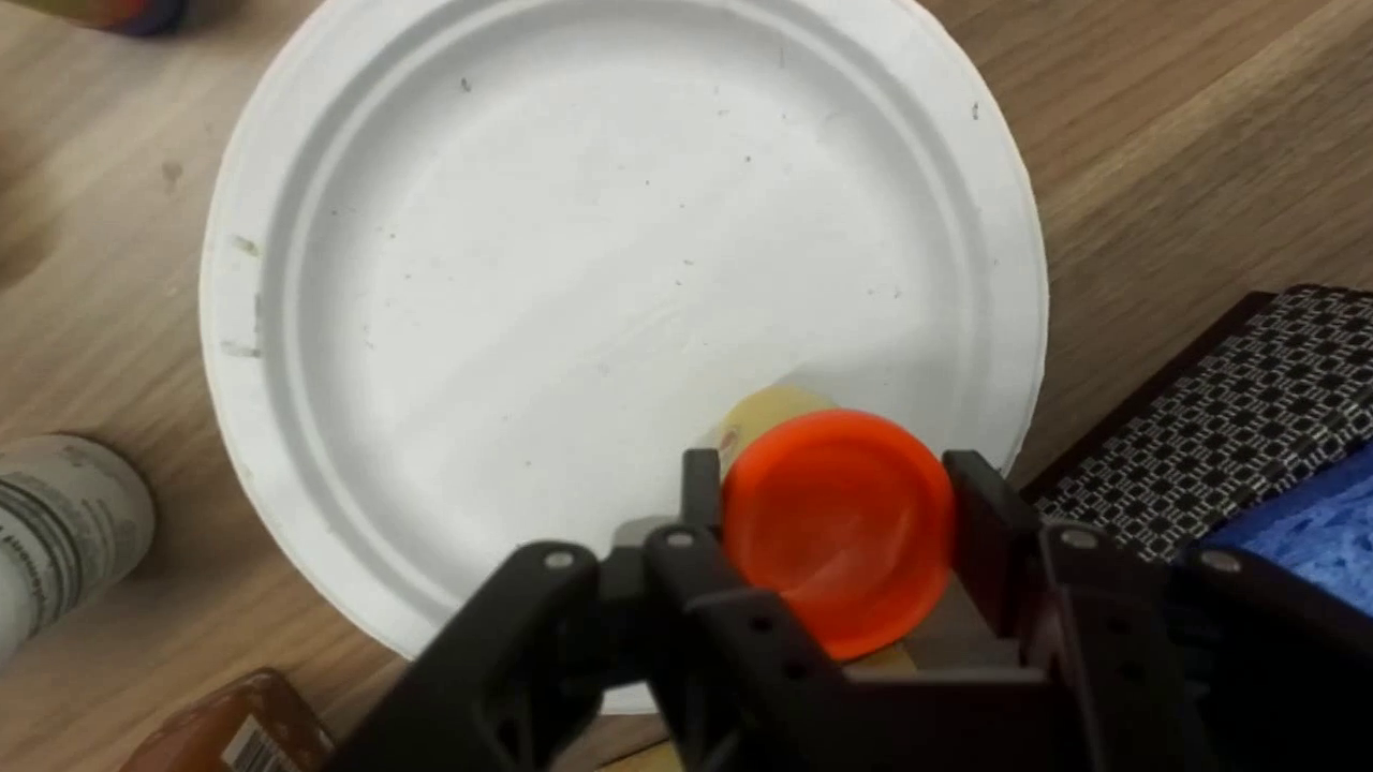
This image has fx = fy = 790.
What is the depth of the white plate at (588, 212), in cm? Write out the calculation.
Actual size ≈ 20.9 cm
Edge pixels: (211, 379), (1004, 125)
Apparent size = √((1004 - 211)² + (379 - 125)²) = 833 px
Depth = focal length · actual size / apparent size = 790 · 20.9 / 833 = 19.8 cm
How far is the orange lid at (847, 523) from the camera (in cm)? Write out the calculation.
Actual size ≈ 4.7 cm
Edge pixels: (755, 440), (934, 601)
Apparent size = √((934 - 755)² + (601 - 440)²) = 241 px
Depth = focal length · actual size / apparent size = 790 · 4.7 / 241 = 15.4 cm
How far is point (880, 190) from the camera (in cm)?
21.5
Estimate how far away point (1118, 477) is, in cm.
21.5
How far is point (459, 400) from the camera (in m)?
0.22
